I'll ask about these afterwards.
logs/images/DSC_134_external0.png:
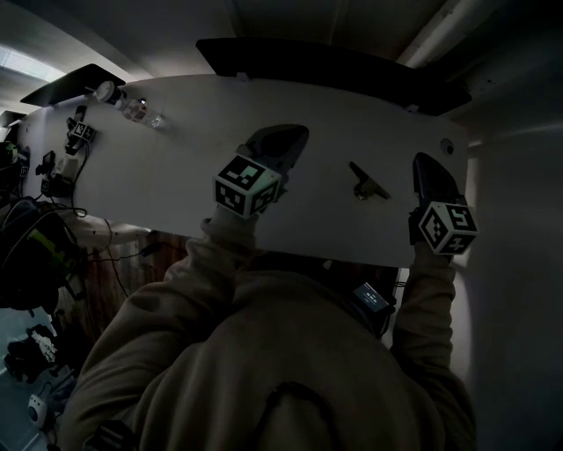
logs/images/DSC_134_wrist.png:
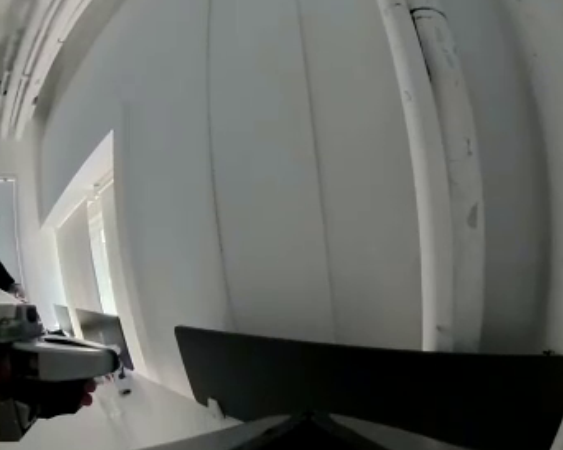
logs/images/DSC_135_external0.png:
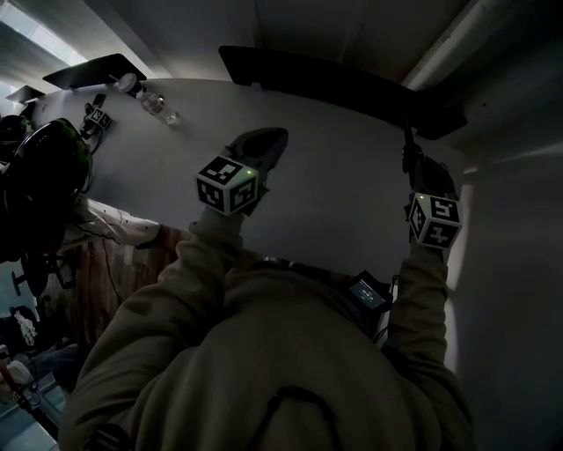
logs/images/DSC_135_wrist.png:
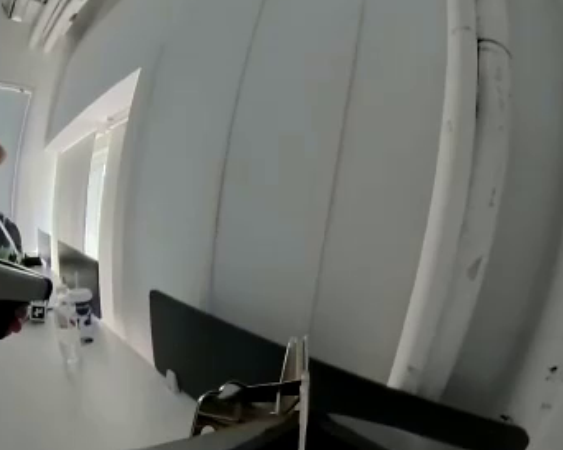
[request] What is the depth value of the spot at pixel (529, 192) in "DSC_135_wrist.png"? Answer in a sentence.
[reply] The spot at pixel (529, 192) in "DSC_135_wrist.png" sits about 0.293 m away.
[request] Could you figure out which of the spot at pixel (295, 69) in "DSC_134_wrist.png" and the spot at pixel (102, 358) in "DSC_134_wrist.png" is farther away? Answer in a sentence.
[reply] It would be the spot at pixel (295, 69) in "DSC_134_wrist.png".
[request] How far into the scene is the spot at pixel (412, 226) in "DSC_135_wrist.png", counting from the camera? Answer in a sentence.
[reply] It's roughly 0.411 m from the lens.
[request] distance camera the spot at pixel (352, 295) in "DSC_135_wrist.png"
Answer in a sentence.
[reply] That's 0.451 m.
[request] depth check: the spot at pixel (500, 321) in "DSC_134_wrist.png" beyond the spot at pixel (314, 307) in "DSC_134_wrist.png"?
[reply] no
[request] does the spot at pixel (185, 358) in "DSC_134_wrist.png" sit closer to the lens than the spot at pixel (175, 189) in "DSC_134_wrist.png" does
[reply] yes
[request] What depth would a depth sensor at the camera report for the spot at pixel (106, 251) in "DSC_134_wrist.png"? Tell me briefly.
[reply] Somewhere near 1.482 m.
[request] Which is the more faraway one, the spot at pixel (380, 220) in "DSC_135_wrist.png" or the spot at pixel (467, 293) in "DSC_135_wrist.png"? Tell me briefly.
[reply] The spot at pixel (380, 220) in "DSC_135_wrist.png", I'd say.
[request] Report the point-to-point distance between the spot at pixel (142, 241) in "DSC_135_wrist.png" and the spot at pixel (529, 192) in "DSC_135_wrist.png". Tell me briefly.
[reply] Best guess: 1.030 m.
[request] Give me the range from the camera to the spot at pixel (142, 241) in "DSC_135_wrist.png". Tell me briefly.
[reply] Estimated at 0.837 m.
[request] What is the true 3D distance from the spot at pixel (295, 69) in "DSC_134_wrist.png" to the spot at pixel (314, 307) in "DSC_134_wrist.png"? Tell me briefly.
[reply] Close to 0.543 m.
